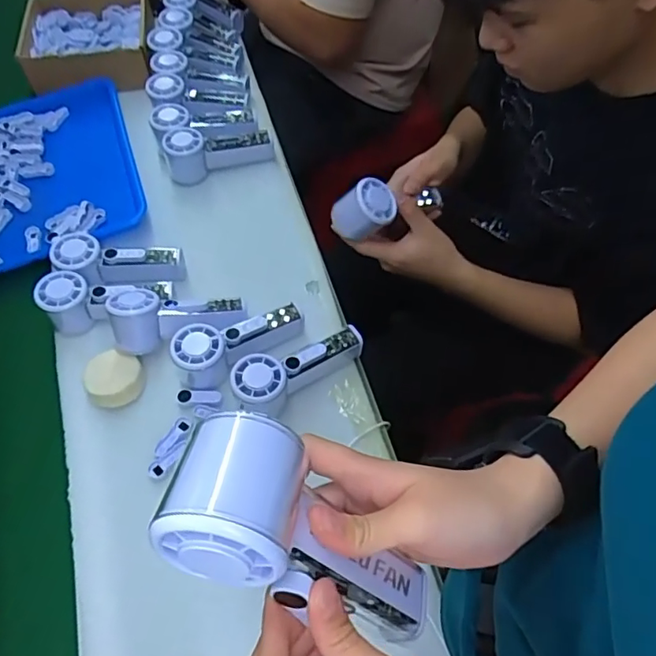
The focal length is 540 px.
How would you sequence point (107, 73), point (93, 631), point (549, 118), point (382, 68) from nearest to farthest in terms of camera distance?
point (93, 631) < point (549, 118) < point (107, 73) < point (382, 68)

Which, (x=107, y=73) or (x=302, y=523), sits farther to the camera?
(x=107, y=73)

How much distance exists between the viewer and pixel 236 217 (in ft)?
2.551

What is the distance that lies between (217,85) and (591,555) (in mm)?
828

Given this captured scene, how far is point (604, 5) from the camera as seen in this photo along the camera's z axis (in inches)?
17.63

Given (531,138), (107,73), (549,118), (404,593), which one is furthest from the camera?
(107,73)

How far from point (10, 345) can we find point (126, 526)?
276 mm

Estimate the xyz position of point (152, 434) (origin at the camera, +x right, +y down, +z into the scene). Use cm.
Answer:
(-19.2, 11.6, 58.3)

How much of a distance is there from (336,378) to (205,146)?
39.1 cm

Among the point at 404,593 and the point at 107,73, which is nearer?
the point at 404,593

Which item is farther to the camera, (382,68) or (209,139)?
(382,68)

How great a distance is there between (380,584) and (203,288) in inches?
21.96

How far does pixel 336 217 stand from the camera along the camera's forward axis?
65.8 centimetres

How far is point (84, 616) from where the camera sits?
49.6cm

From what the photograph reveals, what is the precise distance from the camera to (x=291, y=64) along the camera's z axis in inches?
39.78

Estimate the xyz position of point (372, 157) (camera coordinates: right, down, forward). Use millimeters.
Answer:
(94, -363, 1166)

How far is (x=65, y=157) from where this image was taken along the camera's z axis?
0.815 meters

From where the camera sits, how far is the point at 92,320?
651 millimetres

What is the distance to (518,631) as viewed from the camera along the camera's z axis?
30.8 centimetres

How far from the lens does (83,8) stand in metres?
0.975

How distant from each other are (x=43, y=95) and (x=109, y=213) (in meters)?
0.305

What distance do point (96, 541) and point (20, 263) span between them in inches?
15.19

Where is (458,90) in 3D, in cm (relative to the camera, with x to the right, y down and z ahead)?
(27.2, -49.7, 115.2)
